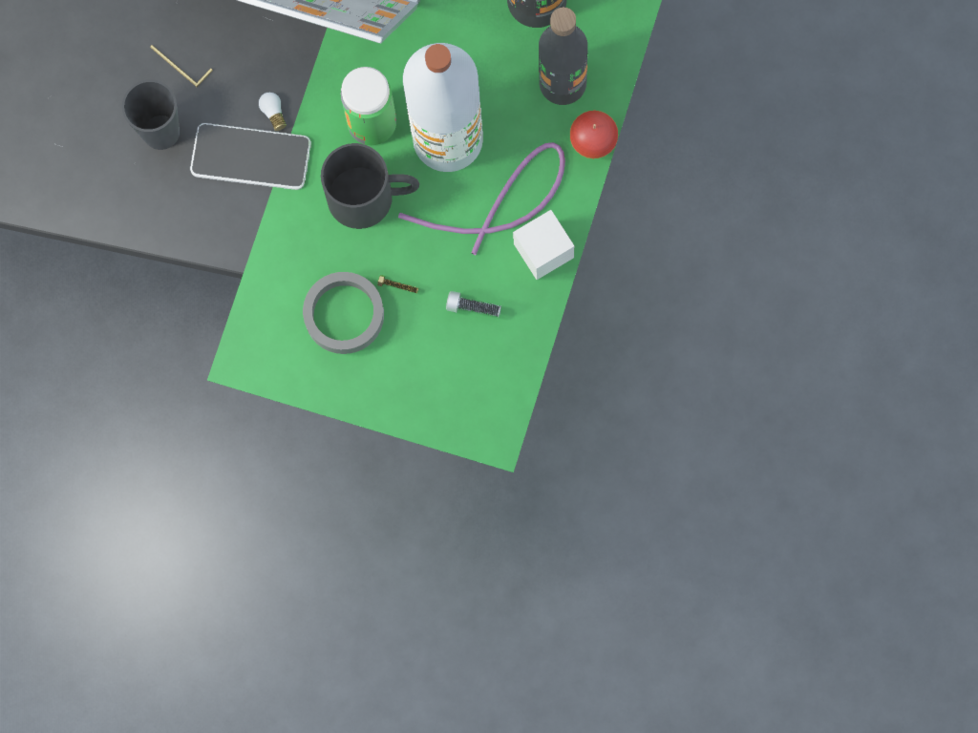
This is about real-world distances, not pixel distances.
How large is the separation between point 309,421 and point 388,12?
2.690ft

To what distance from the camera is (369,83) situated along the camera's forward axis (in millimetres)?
3385

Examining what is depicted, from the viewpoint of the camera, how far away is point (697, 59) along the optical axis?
4.188 m

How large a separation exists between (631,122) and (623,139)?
0.030m

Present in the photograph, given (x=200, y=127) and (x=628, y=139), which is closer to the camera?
(x=200, y=127)

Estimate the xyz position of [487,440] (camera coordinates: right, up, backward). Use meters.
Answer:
(-0.002, -0.091, -3.421)

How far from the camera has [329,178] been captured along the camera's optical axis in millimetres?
3461

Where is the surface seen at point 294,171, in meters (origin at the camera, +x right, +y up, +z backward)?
(-0.243, 0.244, -3.495)

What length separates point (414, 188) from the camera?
344.3 centimetres

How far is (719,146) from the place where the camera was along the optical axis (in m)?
4.156

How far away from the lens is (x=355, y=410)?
3433 mm

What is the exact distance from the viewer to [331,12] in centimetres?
339.2

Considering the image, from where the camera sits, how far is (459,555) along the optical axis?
4.028 m

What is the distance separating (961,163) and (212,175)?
1.231m

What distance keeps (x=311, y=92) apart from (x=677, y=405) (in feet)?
2.757

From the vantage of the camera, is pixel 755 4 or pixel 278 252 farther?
pixel 755 4

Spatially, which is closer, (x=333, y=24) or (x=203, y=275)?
(x=333, y=24)
